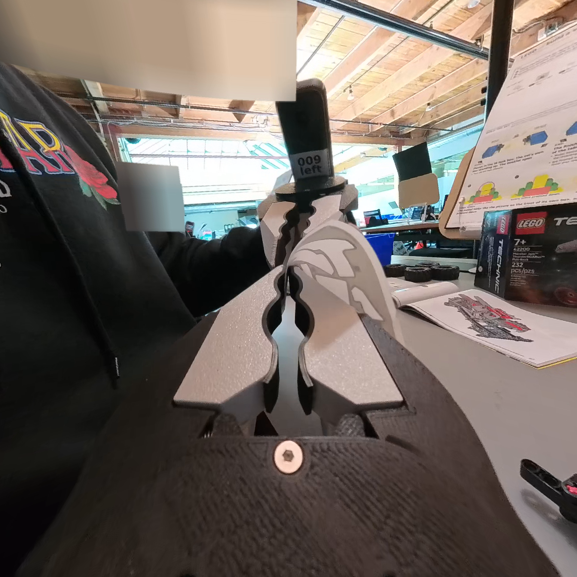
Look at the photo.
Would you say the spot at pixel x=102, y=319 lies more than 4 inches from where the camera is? Yes
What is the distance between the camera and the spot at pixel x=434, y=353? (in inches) 10.4 inches
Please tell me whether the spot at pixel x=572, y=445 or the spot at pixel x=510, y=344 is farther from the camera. The spot at pixel x=510, y=344
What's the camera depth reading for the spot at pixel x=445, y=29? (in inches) 143.0 inches
